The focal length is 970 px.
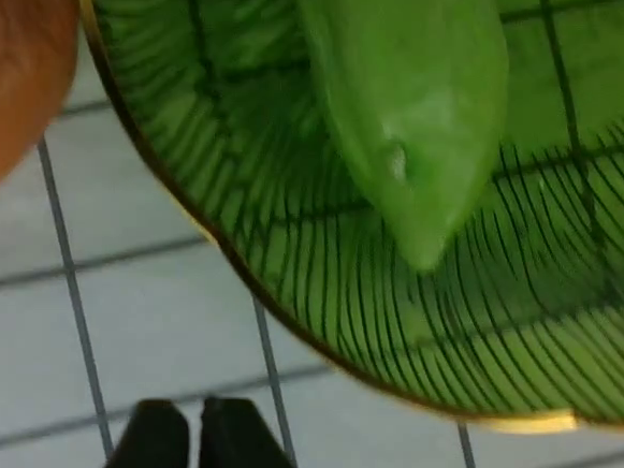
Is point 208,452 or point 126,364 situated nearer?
point 208,452

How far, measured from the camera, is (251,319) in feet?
0.860

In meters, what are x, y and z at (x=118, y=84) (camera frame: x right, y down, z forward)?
(-0.044, -0.034, 0.217)

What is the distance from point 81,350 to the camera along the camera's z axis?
253mm

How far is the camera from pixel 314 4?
23.5 cm

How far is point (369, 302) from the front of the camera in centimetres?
25.4

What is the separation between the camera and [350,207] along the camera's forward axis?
0.871ft

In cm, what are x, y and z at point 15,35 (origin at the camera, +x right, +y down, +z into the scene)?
(-6.2, -4.2, 19.8)

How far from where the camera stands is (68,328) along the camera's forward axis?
0.827ft

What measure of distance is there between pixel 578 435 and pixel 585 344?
0.096ft

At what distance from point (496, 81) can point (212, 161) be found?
7.1cm

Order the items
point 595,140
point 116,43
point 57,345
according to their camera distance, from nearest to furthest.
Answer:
point 116,43 < point 57,345 < point 595,140

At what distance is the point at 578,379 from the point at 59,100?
0.147 m

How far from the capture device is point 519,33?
0.909 ft

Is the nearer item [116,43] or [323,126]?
[116,43]

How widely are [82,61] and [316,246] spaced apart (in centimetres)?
7.9

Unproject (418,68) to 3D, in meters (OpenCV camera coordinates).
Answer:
(0.024, -0.038, 0.226)

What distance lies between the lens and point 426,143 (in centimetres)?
22.9

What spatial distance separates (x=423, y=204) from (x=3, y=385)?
0.118 m

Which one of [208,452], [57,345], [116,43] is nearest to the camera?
[208,452]

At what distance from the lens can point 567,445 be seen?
279 mm

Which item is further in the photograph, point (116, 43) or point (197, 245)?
point (197, 245)

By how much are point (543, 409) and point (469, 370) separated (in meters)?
0.019
